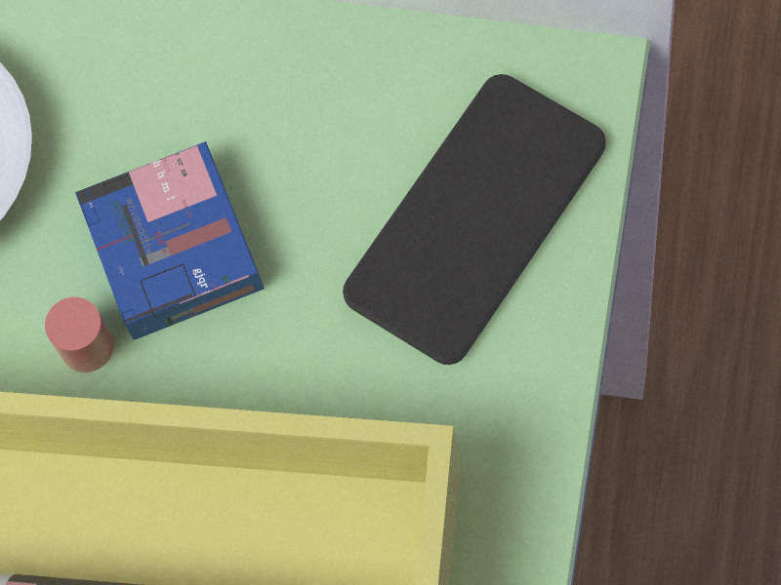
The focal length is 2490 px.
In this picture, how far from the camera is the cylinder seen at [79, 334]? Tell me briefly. Close to 4.1 feet.
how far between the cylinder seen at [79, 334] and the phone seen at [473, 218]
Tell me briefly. Around 0.7 feet.
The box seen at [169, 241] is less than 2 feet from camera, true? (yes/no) No.
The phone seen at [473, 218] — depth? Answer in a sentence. I'd estimate 4.2 feet.
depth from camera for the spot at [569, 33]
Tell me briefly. 4.4 feet.
